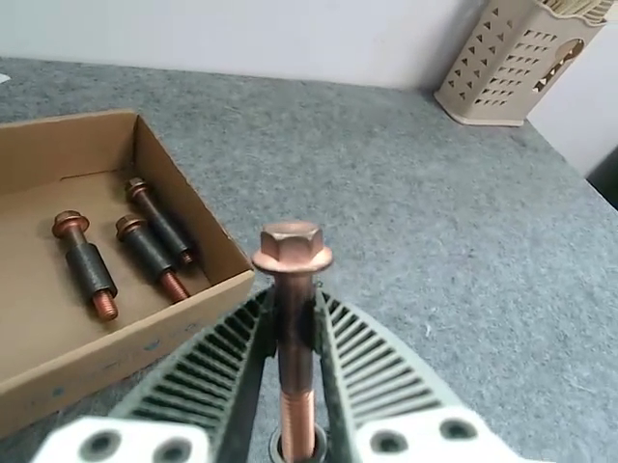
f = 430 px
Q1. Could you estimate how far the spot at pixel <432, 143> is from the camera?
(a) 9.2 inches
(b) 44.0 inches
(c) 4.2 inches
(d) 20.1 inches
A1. (d) 20.1 inches

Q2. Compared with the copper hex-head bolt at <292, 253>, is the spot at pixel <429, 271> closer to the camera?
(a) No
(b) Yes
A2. (a) No

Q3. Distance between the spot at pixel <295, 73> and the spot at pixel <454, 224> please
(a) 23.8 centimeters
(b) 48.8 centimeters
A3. (a) 23.8 centimeters

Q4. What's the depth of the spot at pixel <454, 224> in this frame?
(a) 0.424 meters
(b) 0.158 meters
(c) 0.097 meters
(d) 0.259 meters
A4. (a) 0.424 meters

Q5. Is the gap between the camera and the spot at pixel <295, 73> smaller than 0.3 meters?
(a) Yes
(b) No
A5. (b) No

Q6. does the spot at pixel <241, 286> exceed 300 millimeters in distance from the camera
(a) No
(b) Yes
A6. (a) No

